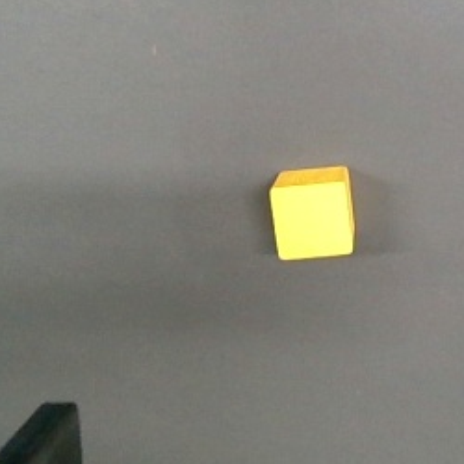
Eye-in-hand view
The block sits 47 centimetres from the camera.
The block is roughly 5 centimetres across.
